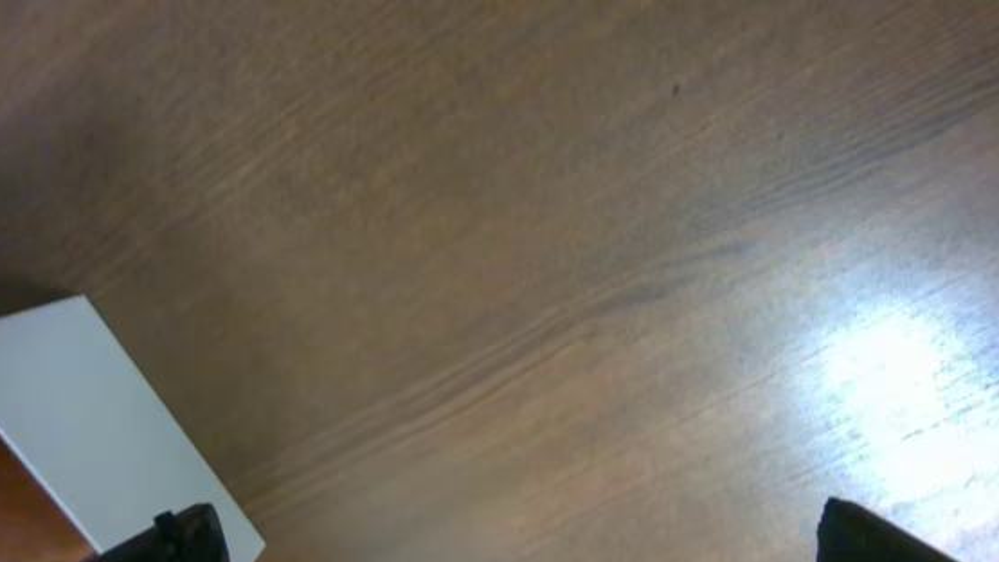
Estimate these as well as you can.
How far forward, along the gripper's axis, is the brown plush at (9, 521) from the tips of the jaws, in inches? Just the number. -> 6.2
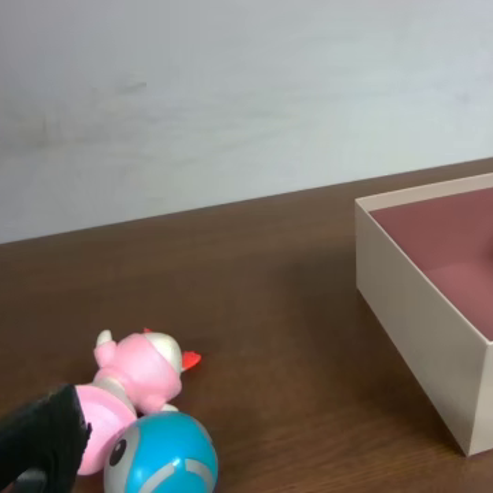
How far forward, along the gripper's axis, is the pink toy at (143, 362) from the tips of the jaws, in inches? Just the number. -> 6.6
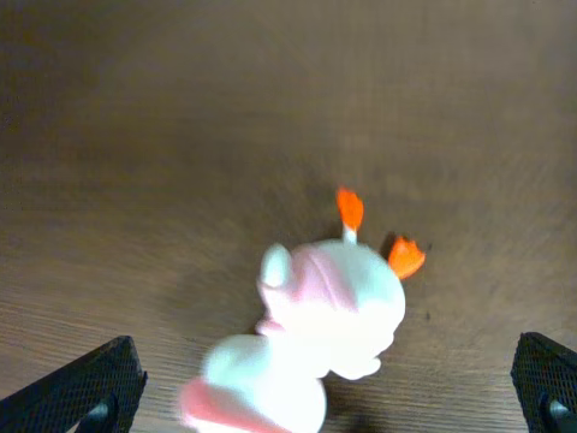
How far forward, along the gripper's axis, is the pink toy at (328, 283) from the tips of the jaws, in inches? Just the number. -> 2.0
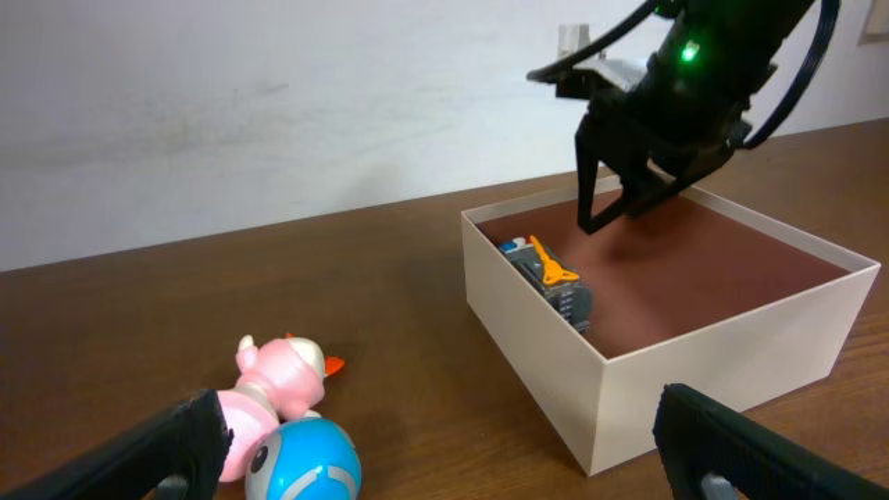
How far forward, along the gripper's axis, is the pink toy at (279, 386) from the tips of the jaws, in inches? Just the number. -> 6.2
